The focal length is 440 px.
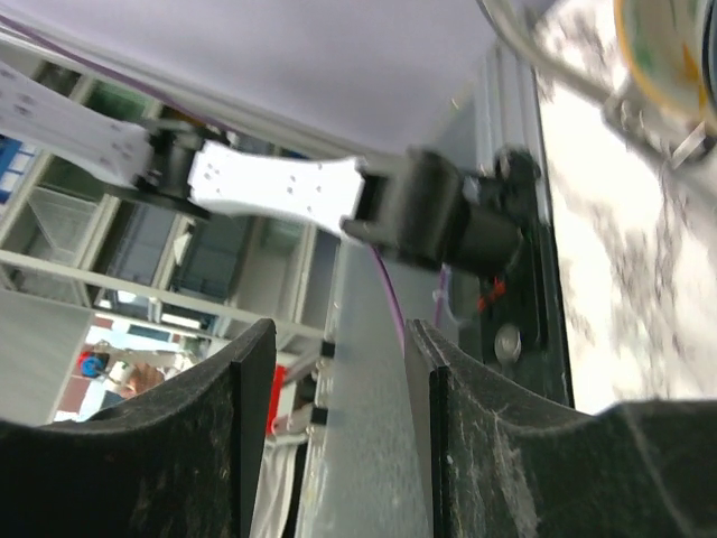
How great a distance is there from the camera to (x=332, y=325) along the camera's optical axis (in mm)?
841

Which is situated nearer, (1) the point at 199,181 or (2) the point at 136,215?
(1) the point at 199,181

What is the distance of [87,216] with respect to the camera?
1.87 meters

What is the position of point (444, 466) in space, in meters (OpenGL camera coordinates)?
(0.017, -0.039, -0.088)

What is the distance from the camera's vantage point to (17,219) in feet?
5.76

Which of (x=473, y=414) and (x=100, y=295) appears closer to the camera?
(x=473, y=414)

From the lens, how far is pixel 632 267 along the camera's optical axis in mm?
279

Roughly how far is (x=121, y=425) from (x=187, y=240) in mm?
2016

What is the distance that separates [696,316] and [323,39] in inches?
19.49

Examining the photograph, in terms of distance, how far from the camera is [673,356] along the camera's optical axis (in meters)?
0.24

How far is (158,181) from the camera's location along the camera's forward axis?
0.44 metres

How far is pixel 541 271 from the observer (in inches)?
13.70

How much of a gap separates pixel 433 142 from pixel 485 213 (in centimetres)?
30.2

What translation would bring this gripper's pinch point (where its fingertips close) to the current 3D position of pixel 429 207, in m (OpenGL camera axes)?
(0.057, 0.064, -0.173)

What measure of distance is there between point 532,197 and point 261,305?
75.16 inches

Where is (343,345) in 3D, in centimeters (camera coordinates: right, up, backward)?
(-2.9, -12.7, -75.5)

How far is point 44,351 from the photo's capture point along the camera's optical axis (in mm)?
1971

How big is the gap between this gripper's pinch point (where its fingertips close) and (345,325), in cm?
62.8

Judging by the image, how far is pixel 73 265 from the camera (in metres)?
1.78

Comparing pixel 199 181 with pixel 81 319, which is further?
pixel 81 319

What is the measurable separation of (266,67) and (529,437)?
2.081 ft

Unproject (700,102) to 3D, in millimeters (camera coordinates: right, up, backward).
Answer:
(141, 70, -181)

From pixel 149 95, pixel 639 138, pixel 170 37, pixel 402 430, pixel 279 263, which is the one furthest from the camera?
pixel 279 263

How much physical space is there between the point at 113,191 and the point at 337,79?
1.044ft

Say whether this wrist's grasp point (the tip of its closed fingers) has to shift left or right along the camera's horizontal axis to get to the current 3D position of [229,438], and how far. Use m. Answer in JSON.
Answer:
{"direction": "left", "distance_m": 0.021}

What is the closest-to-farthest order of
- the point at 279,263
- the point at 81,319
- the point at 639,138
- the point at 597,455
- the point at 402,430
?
the point at 597,455
the point at 639,138
the point at 402,430
the point at 81,319
the point at 279,263

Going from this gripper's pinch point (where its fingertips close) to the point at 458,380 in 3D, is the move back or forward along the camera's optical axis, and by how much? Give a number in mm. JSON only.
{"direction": "back", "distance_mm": 60}
